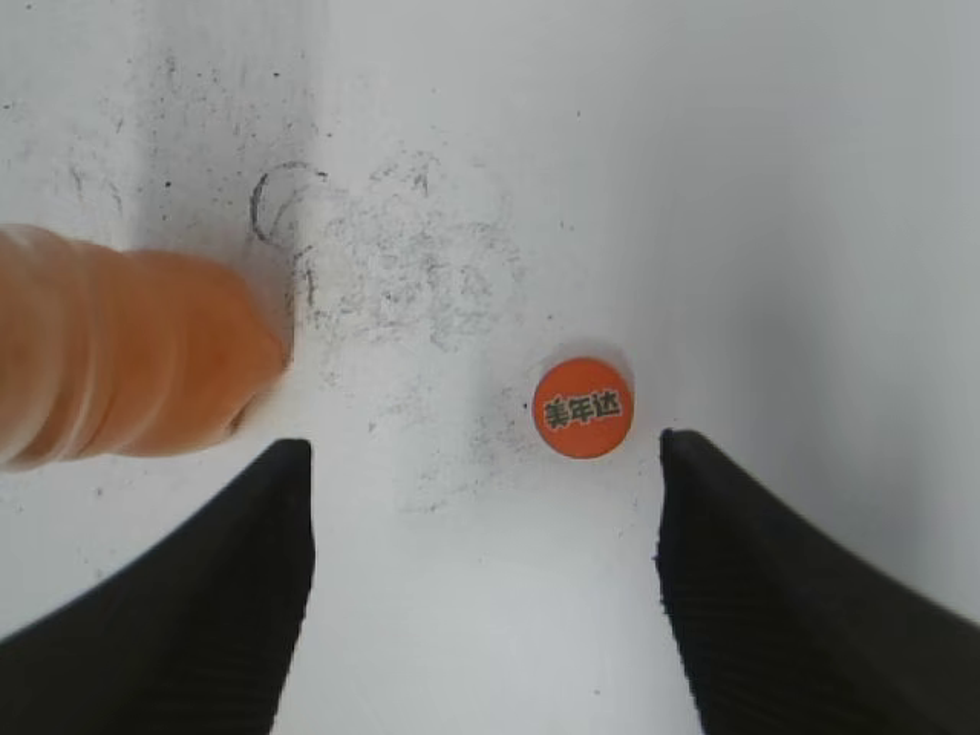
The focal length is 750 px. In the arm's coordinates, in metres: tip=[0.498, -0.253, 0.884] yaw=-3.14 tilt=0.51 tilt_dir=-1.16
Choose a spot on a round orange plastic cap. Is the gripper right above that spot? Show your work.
Round orange plastic cap: at (584, 398)
Spot straight below the gripper: (552, 439)
Error right in the image ≈ 0.010 m
Error up in the image ≈ 0.012 m
Image right, in the arm's axes = (cos(yaw), sin(yaw)) = (cos(-3.14), sin(-3.14)) = (-1.000, -0.002)
Image up, in the arm's axes = (-sin(yaw), cos(yaw)) = (0.002, -1.000)
Move = error right · image right + error up · image up = 0.010 · (-1.000, -0.002) + 0.012 · (0.002, -1.000) = (-0.010, -0.012) m
New position = tip + move = (0.498, -0.253) + (-0.010, -0.012) = (0.488, -0.265) m
Length of the move = √((-0.010)² + (-0.012)²) = 0.016 m
Lined up (within 0.02 m)? 0.016 < 0.02, so yes
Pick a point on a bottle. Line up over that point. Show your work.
Bottle: at (138, 352)
Spot straight below the gripper: (552, 439)
Error right in the image ≈ -0.087 m
Error up in the image ≈ 0.024 m
Image right, in the arm's axes = (cos(yaw), sin(yaw)) = (cos(-3.14), sin(-3.14)) = (-1.000, -0.002)
Image up, in the arm's axes = (-sin(yaw), cos(yaw)) = (0.002, -1.000)
Move = error right · image right + error up · image up = -0.087 · (-1.000, -0.002) + 0.024 · (0.002, -1.000) = (0.087, -0.024) m
New position = tip + move = (0.498, -0.253) + (0.087, -0.024) = (0.585, -0.277) m
Length of the move = √(0.087² + (-0.024)²) = 0.090 m
Lined up before the move (within 0.02 m)? 0.090 ≥ 0.02, so no
